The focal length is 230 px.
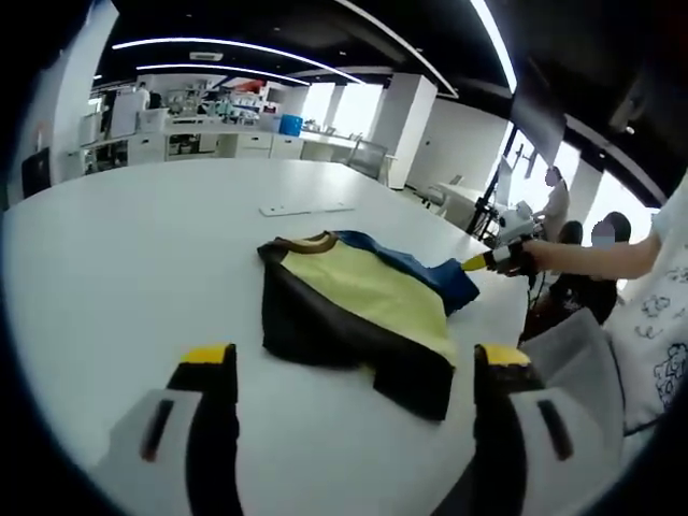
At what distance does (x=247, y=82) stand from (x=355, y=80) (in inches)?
127.16

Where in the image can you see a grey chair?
(586, 355)

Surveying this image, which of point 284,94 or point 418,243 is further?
point 284,94

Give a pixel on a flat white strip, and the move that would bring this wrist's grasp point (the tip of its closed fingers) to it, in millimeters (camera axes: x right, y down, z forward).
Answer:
(306,210), offset (-119, -158, 450)

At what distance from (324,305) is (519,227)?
384 millimetres

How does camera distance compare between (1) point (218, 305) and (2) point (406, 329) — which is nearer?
(1) point (218, 305)

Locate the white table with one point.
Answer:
[129,258]

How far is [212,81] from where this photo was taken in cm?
395.6

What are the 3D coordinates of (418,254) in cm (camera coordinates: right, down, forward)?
(16.2, 0.7, 55.2)

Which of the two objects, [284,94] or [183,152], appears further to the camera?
[284,94]

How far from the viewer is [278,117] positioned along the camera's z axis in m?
2.402

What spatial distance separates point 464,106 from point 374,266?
5.609 m

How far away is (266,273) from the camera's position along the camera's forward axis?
324 millimetres

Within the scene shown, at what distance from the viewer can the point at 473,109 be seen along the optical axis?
3.943m

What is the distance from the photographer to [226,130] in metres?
1.852

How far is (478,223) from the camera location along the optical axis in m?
1.027

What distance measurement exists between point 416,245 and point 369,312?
32.8 cm

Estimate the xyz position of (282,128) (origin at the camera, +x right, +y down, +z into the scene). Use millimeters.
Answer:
(-886, -1519, 2407)

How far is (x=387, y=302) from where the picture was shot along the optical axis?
346 millimetres

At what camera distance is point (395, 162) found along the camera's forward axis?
4.359 metres
